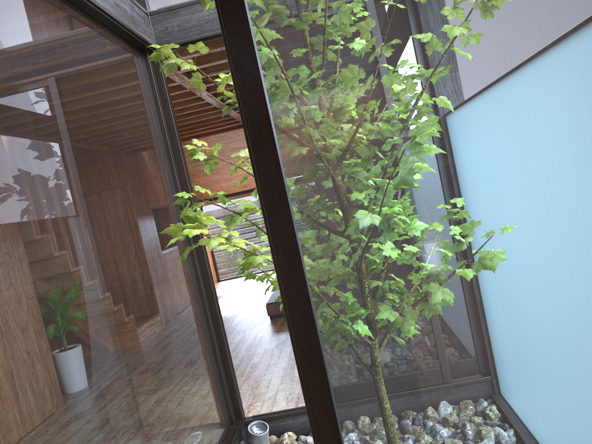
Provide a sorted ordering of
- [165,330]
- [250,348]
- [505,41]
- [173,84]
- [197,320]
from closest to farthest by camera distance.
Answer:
[505,41], [165,330], [197,320], [173,84], [250,348]

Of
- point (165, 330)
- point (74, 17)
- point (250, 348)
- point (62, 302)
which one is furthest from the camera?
point (250, 348)

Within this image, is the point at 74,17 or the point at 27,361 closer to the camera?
the point at 27,361

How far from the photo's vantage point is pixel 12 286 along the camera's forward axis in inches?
55.8

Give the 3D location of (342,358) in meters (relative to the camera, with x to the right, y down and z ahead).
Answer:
(0.07, 0.25, 0.95)

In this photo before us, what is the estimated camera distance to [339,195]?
0.93 meters

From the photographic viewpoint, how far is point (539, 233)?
0.91 meters

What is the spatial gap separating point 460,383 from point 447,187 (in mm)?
360

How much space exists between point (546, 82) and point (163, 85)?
251 centimetres

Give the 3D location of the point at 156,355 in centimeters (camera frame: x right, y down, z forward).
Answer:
(-65, 57, 226)

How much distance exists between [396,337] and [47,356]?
1096 millimetres

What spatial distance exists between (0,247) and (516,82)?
1.34 meters

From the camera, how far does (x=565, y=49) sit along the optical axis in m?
0.88

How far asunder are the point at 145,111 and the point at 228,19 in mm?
2024

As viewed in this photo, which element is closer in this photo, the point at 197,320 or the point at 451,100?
the point at 451,100

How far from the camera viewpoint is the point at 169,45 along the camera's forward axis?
2.00m

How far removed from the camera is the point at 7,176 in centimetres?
150

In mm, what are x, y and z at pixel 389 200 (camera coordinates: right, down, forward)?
(153, -43, 921)

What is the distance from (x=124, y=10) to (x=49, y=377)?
1878mm

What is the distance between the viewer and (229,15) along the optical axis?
898 millimetres

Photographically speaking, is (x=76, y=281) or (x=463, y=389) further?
(x=76, y=281)

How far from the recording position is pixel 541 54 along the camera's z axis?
88 centimetres

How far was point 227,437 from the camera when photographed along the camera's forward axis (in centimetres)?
292
